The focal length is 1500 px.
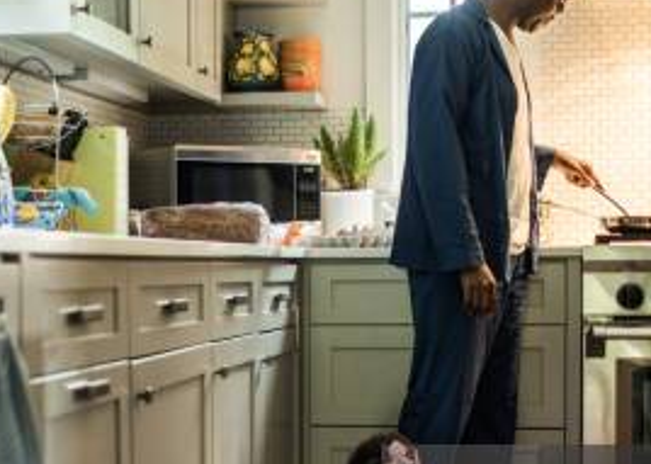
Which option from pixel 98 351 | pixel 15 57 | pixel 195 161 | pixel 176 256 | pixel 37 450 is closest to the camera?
pixel 37 450

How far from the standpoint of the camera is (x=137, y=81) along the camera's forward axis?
4537 millimetres

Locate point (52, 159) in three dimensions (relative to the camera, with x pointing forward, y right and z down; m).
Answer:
(3.57, -0.65, -0.17)

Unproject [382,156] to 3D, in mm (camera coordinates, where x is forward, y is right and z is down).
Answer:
(5001, 187, -247)

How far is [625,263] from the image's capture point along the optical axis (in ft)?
13.9

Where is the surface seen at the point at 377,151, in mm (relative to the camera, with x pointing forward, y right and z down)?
(5017, 172, -264)

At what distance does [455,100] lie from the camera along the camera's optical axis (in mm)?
3754

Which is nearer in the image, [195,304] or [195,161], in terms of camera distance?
[195,304]

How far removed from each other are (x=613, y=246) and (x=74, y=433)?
222 cm

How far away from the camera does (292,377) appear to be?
4.33 metres

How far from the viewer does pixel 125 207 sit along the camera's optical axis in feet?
12.0

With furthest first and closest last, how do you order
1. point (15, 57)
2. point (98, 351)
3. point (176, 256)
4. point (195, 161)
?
1. point (195, 161)
2. point (15, 57)
3. point (176, 256)
4. point (98, 351)

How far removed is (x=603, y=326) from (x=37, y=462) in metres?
2.49

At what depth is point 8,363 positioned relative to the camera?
2.03 meters

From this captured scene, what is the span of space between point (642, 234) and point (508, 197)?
74 cm

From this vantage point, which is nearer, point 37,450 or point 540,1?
point 37,450

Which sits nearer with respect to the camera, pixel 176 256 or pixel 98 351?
pixel 98 351

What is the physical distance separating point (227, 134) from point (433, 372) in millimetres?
1642

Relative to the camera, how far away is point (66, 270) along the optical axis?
2.40 metres

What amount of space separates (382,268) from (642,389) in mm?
808

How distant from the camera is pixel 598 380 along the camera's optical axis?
423cm

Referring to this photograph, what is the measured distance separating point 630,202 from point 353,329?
3.58 ft

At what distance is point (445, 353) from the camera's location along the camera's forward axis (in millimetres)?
3758
